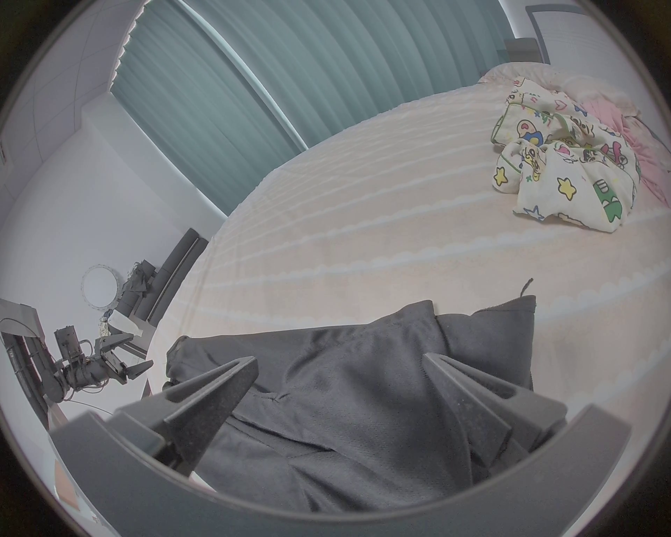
Question: Is the point at (337, 214) further away from the camera than the point at (234, 130)?
Answer: no

Question: Is the point at (366, 286) further away from the camera than the point at (334, 185)?
Answer: no

Question: Is the point at (302, 134) further away from the camera than the point at (230, 308)?
Answer: yes

Question: Checking: how far is the point at (440, 283) from my camera right now?
Answer: 15.6 centimeters

Question: Straight-line distance, the point at (440, 283) to the point at (366, 286)?
Answer: 7.8 centimeters

